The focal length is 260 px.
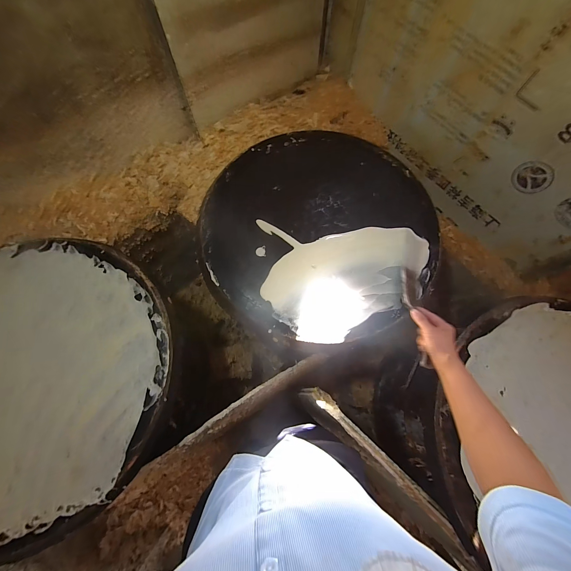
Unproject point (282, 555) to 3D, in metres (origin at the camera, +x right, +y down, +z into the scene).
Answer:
(-0.002, 0.217, 0.206)

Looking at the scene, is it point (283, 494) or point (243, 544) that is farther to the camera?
point (283, 494)

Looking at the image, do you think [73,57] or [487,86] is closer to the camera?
[73,57]

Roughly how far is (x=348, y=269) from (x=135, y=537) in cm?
134.9

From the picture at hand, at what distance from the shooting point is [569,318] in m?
0.63

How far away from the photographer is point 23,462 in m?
0.49

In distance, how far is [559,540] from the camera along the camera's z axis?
0.616 feet

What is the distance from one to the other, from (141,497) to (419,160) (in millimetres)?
1715

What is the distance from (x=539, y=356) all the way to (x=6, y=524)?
1144 millimetres

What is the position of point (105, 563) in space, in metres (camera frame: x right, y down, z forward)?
(-0.670, 1.031, 0.952)

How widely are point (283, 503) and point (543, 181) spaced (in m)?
0.97

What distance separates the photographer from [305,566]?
19.4cm

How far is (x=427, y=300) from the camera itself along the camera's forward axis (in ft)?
1.96

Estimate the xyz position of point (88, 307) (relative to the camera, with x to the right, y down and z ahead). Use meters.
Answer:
(-0.453, 0.050, 0.591)

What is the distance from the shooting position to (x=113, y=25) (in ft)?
1.98

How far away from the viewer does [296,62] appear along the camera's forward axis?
0.94m

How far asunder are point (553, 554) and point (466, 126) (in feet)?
3.12

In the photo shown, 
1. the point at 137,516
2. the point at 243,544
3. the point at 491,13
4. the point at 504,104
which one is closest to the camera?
the point at 243,544

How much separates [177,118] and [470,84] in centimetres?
87.1

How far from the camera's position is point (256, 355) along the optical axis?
126.8 centimetres

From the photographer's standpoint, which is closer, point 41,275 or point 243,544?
point 243,544

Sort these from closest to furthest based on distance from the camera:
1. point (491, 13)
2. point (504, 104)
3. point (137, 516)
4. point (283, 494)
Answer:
1. point (283, 494)
2. point (491, 13)
3. point (504, 104)
4. point (137, 516)

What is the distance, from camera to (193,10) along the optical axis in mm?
630
